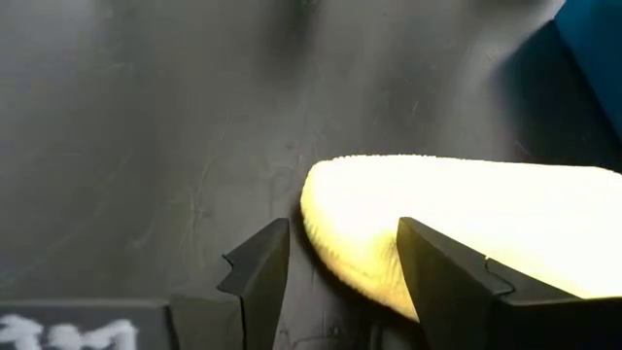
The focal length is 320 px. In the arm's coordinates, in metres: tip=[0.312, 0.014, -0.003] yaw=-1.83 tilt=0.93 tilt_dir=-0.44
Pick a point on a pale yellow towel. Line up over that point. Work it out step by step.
Pale yellow towel: pixel (535, 214)
Going straight down, the gripper lands at: (342, 230)
Gap right in the image ≈ 0.067 m
Gap up in the image ≈ 0.006 m
Image right, in the arm's axes = (cos(yaw), sin(yaw)) = (cos(-1.83), sin(-1.83)) = (-0.256, -0.967)
Image up, in the arm's axes = (-sin(yaw), cos(yaw)) = (0.967, -0.256)
Move = gap right × image right + gap up × image up = 0.067 × (-0.256, -0.967) + 0.006 × (0.967, -0.256) = (-0.011, -0.066) m
Goal = tip + move = (0.312, 0.014) + (-0.011, -0.066) = (0.301, -0.052) m
Distance to move = √((-0.011)² + (-0.066)²) = 0.067 m
Lined up before the move (within 0.02 m)? 0.067 ≥ 0.02, so no
